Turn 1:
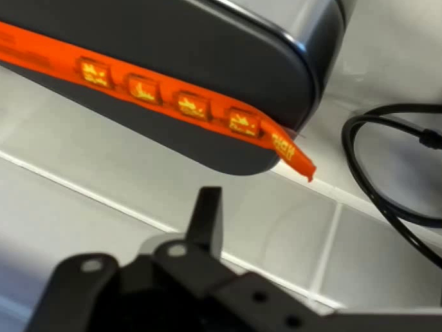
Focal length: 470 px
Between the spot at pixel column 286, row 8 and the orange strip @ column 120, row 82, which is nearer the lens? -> The spot at pixel column 286, row 8.
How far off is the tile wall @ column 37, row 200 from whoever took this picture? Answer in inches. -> 15.4in.
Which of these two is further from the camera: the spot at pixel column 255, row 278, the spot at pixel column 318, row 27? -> The spot at pixel column 318, row 27.
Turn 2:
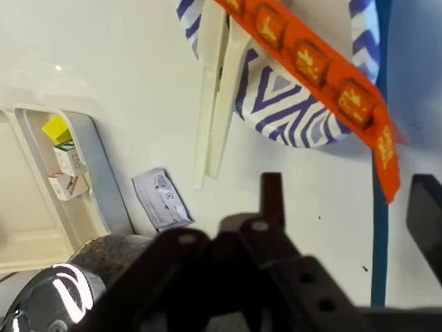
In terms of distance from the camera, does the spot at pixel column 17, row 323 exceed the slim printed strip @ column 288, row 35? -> Yes.
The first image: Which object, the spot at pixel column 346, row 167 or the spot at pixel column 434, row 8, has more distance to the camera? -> The spot at pixel column 346, row 167.
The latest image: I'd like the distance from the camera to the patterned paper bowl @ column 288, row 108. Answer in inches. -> 10.6in.
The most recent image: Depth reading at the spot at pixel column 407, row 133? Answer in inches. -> 9.6in.
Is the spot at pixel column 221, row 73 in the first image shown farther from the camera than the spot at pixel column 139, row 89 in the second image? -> No.
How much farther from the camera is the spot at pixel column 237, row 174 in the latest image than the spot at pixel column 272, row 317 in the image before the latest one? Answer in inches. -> 11.1in.
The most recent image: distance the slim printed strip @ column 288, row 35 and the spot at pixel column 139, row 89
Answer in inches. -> 9.4in.
